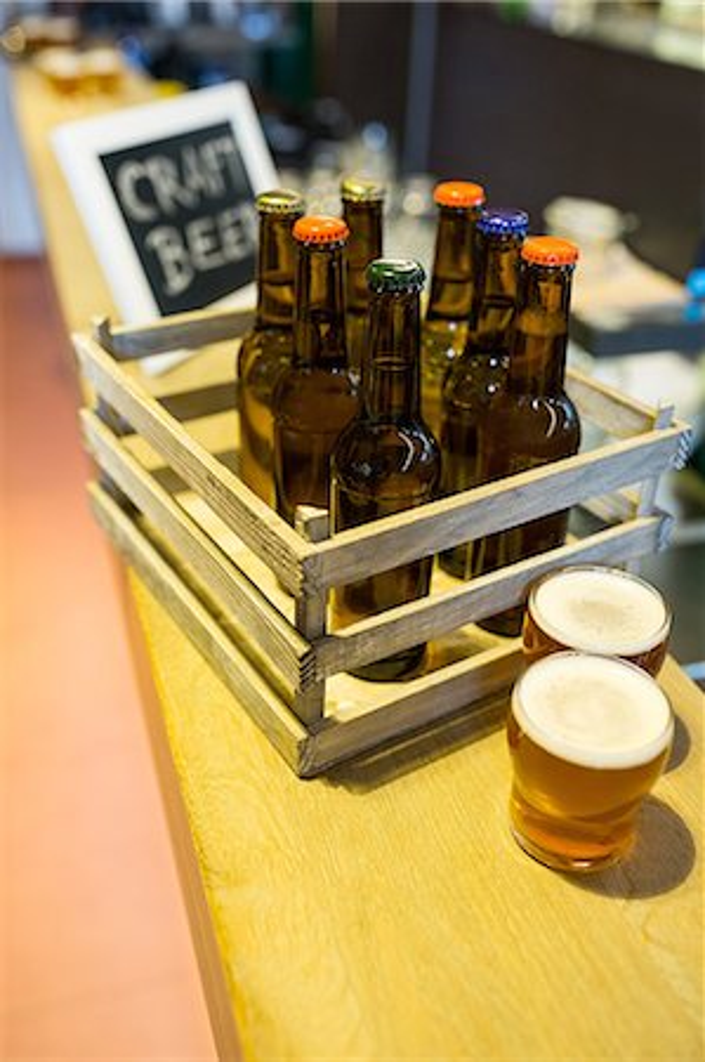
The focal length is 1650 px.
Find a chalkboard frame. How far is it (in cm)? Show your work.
Location: (137, 135)
Endpoints: (97, 310), (234, 81)
Span in the image = √((234 - 97)² + (310 - 81)²) = 267 px
Physical span ≈ 18.9 cm
Depth = focal length · physical span / span in the image = 1650 · 18.9 / 267 = 116.8 cm
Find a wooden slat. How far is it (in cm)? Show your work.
Location: (489, 508)
Endpoints: (310, 569), (677, 442)
Span in the image = √((677 - 310)² + (569 - 442)²) = 388 px
Physical span ≈ 19.3 cm
Depth = focal length · physical span / span in the image = 1650 · 19.3 / 388 = 82.1 cm
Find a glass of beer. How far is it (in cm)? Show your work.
Location: (583, 756)
Endpoints: (567, 869), (600, 657)
Span in the image = √((600 - 567)² + (869 - 657)²) = 215 px
Physical span ≈ 10.0 cm
Depth = focal length · physical span / span in the image = 1650 · 10.0 / 215 = 76.7 cm
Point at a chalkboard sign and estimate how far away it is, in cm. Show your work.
Location: (170, 199)
Endpoints: (170, 100), (173, 312)
Span in the image = √((173 - 170)² + (312 - 100)²) = 212 px
Physical span ≈ 15.7 cm
Depth = focal length · physical span / span in the image = 1650 · 15.7 / 212 = 122.2 cm
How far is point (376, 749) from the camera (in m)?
0.855
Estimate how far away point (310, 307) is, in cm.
88.6
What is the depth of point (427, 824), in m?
0.815
